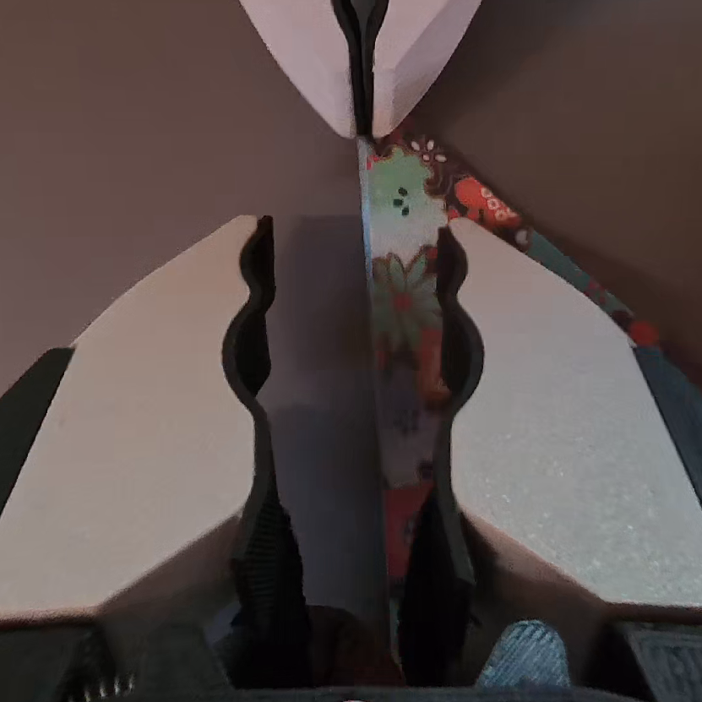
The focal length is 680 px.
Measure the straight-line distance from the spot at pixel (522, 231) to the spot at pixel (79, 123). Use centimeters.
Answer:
About 11.0cm apart.
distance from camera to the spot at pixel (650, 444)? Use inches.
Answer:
About 3.1in.
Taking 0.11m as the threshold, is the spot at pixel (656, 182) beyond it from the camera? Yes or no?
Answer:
Yes.
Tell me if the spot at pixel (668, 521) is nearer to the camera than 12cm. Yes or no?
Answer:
Yes.
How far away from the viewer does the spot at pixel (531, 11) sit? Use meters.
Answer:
Maybe 0.164m.
